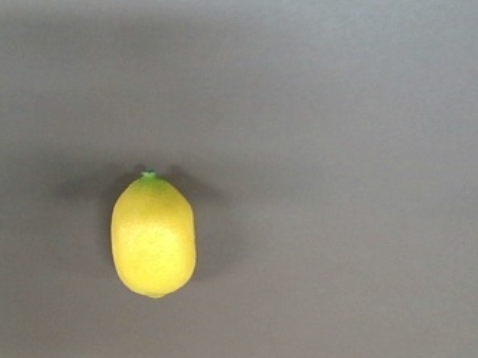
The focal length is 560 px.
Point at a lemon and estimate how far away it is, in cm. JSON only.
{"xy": [152, 232], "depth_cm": 36.6}
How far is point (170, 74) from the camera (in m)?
0.383
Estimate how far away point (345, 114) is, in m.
0.391
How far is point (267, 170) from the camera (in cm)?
40.6
